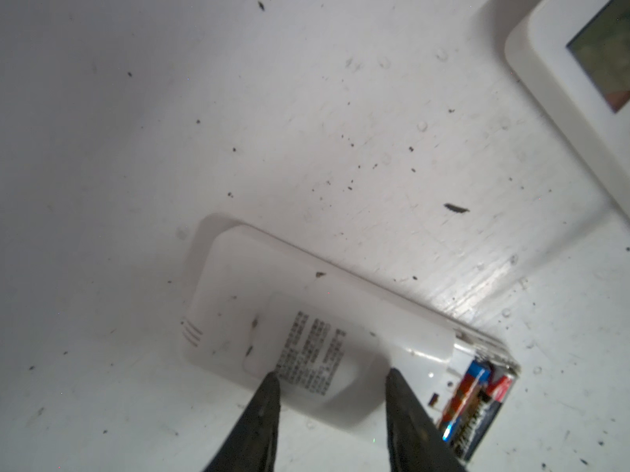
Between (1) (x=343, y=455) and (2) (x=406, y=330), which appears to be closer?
(2) (x=406, y=330)

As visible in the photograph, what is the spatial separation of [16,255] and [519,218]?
7.98 inches

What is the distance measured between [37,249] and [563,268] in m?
0.213

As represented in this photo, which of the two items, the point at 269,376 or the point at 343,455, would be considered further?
the point at 343,455

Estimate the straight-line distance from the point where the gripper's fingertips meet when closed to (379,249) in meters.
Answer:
0.050

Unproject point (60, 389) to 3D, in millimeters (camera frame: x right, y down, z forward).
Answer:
(-112, 63, 126)

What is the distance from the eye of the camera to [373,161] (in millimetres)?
99

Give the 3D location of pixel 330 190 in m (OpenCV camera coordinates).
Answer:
(0.006, -0.016, 0.102)

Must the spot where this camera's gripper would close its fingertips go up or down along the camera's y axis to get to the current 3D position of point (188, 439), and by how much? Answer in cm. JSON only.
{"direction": "down", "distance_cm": 3.8}

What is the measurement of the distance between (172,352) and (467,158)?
142 mm

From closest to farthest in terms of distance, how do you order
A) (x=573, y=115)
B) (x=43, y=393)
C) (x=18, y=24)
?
(x=573, y=115) → (x=18, y=24) → (x=43, y=393)

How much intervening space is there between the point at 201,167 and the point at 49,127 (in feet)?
0.195

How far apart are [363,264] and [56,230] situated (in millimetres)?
125

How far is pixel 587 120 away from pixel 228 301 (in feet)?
0.430

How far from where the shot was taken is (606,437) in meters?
0.110

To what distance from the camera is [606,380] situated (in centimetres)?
10.7

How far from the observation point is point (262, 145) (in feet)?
0.334

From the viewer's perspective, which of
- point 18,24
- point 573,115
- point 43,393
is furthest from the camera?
point 43,393

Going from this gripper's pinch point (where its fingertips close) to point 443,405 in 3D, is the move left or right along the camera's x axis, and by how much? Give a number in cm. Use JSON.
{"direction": "right", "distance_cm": 4.5}

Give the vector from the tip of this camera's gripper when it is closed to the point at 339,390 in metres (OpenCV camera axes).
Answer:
(0.004, 0.004, 0.003)

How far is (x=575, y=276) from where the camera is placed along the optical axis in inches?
3.94

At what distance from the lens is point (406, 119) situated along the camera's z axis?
95 millimetres

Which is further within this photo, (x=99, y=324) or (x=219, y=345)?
(x=99, y=324)

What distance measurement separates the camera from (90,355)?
122 mm

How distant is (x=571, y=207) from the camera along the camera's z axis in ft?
0.314

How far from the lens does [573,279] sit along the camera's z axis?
10.0 cm

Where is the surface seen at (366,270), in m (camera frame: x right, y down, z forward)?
(0.021, 0.013, 0.107)
